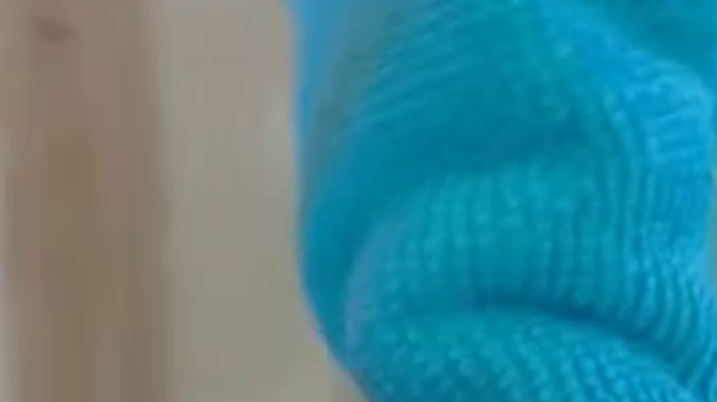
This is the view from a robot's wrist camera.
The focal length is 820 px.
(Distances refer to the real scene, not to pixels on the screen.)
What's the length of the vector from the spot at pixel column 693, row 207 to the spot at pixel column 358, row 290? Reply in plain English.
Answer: Best guess: 1.4 inches.
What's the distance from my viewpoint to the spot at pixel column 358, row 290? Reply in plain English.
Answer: Around 3.4 inches.
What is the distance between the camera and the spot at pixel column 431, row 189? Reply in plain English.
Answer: 3.3 inches, roughly.
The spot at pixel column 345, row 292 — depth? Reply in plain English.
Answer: Approximately 3.5 inches.
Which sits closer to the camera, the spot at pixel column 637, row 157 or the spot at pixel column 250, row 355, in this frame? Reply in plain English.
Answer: The spot at pixel column 637, row 157 sits closer.
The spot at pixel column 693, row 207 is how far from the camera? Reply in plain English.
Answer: Its depth is about 3.1 inches.
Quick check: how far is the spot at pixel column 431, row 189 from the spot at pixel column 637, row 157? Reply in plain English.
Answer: Looks like 0.8 inches.
